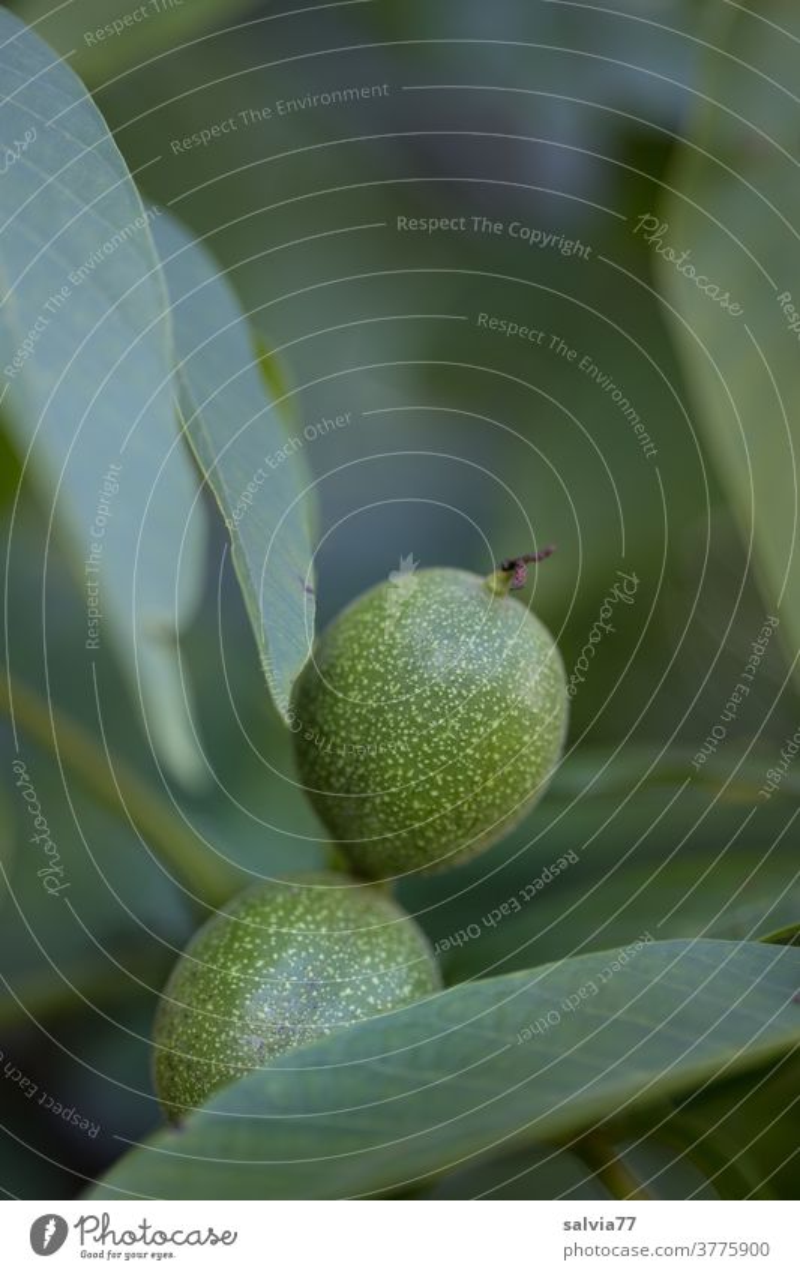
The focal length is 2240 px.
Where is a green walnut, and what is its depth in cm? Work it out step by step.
Location: (430, 719)
Opposite edges: (363, 875), (502, 563)
Apparent size = sqrt((502 - 363)^2 + (875 - 563)^2) = 342 px
Actual size: about 4.6 cm
Distance = focal length * actual size / apparent size = 2240 * 4.6 / 342 = 30.1 cm
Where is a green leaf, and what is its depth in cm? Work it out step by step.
Location: (245, 455)
Opposite edges: (173, 221), (285, 712)
Apparent size = sqrt((285 - 173)^2 + (712 - 221)^2) = 504 px
Actual size: about 6.5 cm
Distance = focal length * actual size / apparent size = 2240 * 6.5 / 504 = 28.9 cm
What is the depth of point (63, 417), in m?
0.272
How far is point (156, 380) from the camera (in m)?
0.272
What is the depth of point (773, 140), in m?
0.362
